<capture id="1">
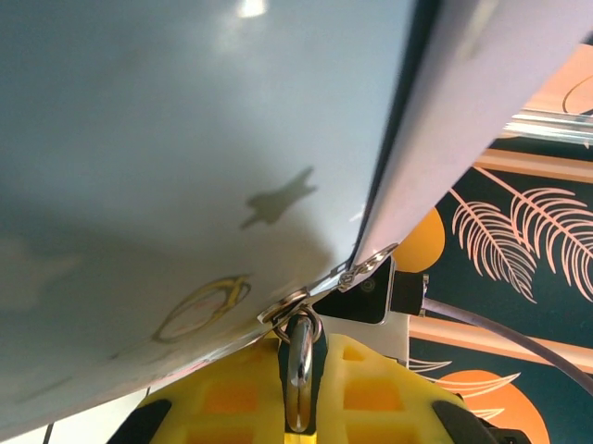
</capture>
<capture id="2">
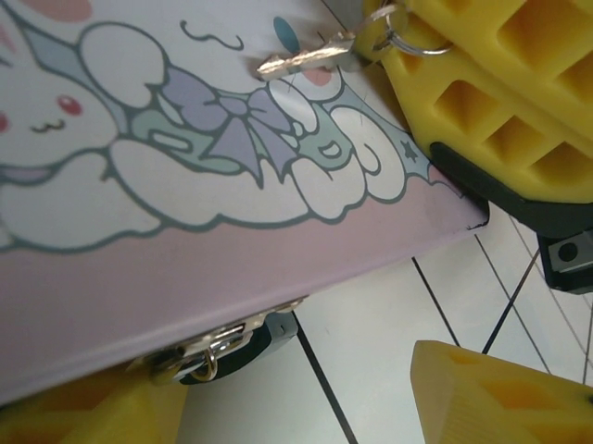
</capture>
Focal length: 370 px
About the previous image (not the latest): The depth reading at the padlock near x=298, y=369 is 7.0 centimeters.
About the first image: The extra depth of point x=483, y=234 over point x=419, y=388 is 63.7 centimeters.
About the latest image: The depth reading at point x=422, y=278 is 20.8 centimeters.
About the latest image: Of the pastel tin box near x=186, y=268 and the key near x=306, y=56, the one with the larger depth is the key.
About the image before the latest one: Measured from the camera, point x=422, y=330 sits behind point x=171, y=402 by 62.3 centimeters.
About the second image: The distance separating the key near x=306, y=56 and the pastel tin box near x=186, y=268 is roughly 4.4 centimeters.
